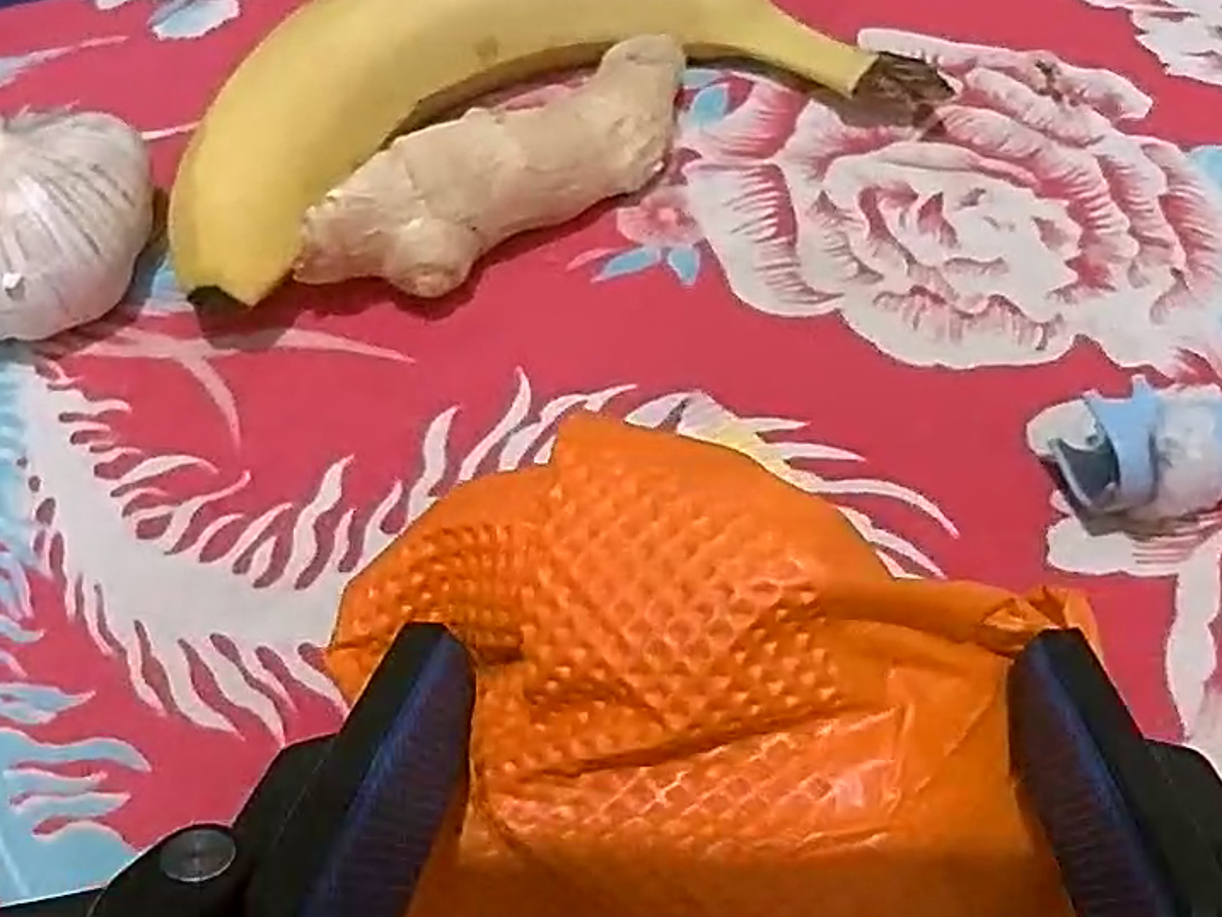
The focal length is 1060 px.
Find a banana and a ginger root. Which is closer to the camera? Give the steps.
Banana: at (471, 55), depth: about 21.3 cm
Ginger root: at (487, 195), depth: about 18.6 cm
Comparison: 18.6 < 21.3
Closer: ginger root
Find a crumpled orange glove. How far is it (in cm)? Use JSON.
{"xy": [762, 825], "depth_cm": 9.6}
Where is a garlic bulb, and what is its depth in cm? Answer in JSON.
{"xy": [33, 221], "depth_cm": 16.0}
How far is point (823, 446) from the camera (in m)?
0.17
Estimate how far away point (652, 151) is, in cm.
20.6
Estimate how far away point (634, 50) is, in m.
0.21
